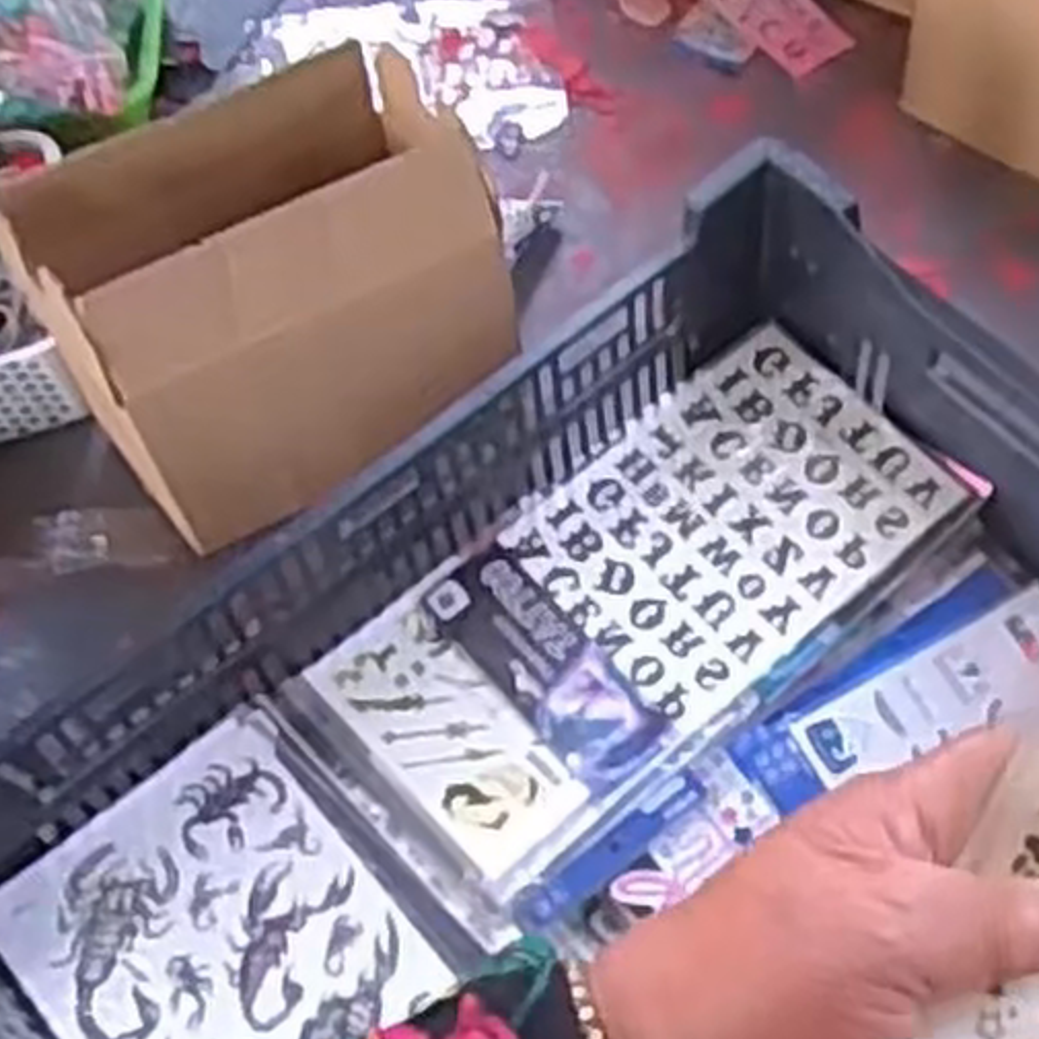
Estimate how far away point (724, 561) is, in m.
0.87
